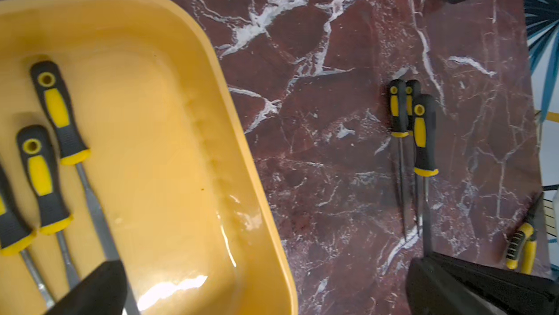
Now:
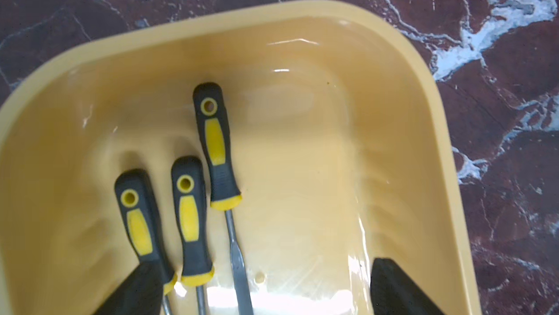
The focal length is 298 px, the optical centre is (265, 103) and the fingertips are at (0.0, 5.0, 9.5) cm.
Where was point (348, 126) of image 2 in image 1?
[175, 85]
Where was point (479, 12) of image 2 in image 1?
[259, 1]
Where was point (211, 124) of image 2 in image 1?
[50, 93]
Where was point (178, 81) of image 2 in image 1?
[12, 62]
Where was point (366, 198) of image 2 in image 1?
[198, 137]
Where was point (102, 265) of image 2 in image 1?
out of view
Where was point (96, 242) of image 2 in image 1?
out of view
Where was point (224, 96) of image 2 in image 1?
[61, 70]
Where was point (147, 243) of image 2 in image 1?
out of view
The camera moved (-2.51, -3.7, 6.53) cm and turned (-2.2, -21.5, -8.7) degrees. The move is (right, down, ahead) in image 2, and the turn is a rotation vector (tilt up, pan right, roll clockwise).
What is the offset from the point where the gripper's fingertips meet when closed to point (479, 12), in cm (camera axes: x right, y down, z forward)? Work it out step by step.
Same point in image 1: (259, 1)
Lens distortion: small
With the camera's turn undone = (259, 1) rotated by (2.2, 21.5, 8.7) degrees = (394, -11)
Parallax in x = 394 − 479 = -85 px
Pixels from centre = 394 − 265 = 129 px
Depth = (focal length × move right − pixels from centre × move ahead) / parallax = (298 × (-2.51) − 129 × 6.53) / (-85) = (-747.98 − 842.37) / (-85) = -1590.35 / (-85) = 18.7 cm
Right of the camera ≈ 13.4 cm
Down from the camera ≈ -5.3 cm
Offset = (right, down, depth) − fingertips = (13.4, -5.3, 18.7) − (0.0, 5.0, 9.5) = (13.4, -10.3, 9.2) cm
Between the fingers? no
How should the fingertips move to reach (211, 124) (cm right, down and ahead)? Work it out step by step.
Same point in image 1: (50, 93)
Lens distortion: small
With the camera's turn undone = (50, 93) rotated by (2.2, 21.5, 8.7) degrees = (192, 64)
Parallax in y = 64 − 124 = -60 px
Pixels from centre = 64 − 103 = -39 px
Depth = (focal length × move down − pixels from centre × move ahead) / parallax = (298 × (-3.7) − (-39) × 6.53) / (-60) = (-1102.6 − (-254.67)) / (-60) = -847.93 / (-60) = 14.1 cm
Right of the camera = (x − centre x) × depth / focal length = (211 − 265) × 14.1 / 298 = -2.6 cm
Down from the camera = (y − centre y) × depth / focal length = (124 − 103) × 14.1 / 298 = 1.0 cm
Offset = (right, down, depth) − fingertips = (-2.6, 1.0, 14.1) − (0.0, 5.0, 9.5) = (-2.6, -4.0, 4.6) cm
Between the fingers? no
